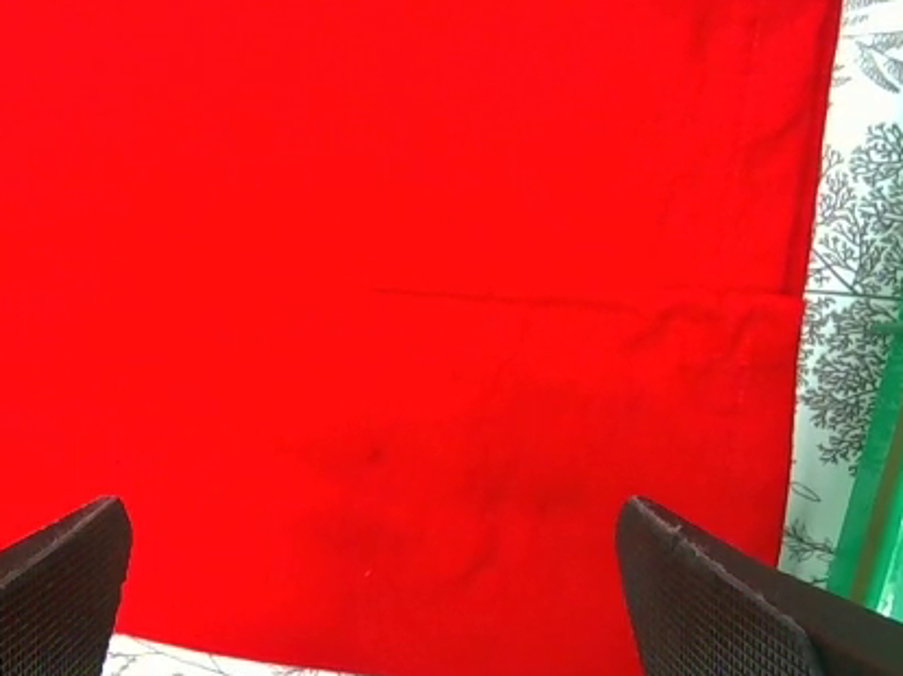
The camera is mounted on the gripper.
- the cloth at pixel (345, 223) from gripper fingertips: 12.1 cm
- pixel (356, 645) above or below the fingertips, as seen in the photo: below
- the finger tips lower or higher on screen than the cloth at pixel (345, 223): lower
